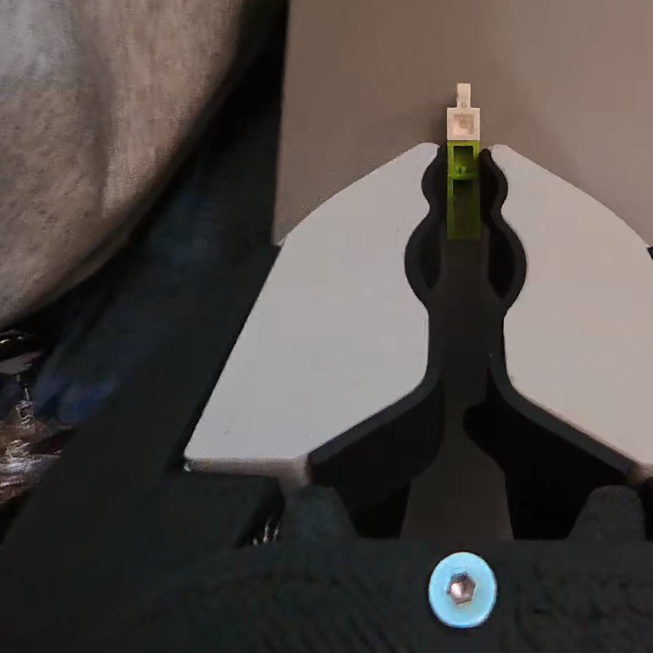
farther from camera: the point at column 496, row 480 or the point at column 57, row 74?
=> the point at column 57, row 74
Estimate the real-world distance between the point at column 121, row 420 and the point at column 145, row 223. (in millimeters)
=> 221 mm
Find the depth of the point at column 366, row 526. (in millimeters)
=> 156 mm
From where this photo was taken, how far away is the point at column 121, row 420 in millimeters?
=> 81 mm
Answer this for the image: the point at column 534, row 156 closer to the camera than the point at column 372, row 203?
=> no
